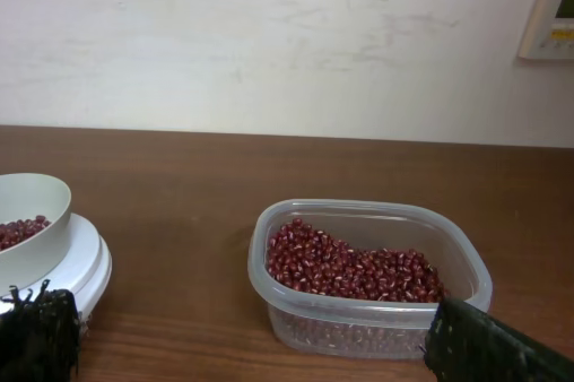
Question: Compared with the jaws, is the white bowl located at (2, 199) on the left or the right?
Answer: For the white bowl located at (2, 199), it's left.

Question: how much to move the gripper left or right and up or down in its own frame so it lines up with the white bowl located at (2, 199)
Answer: Go 231 millimetres to the left and 81 millimetres down.

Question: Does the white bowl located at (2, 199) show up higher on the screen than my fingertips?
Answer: Yes.

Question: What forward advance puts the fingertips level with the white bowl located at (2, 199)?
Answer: 215 millimetres in the pointing direction.

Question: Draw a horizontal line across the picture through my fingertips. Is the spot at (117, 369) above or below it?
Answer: In the picture, the spot at (117, 369) is below the fingertips.

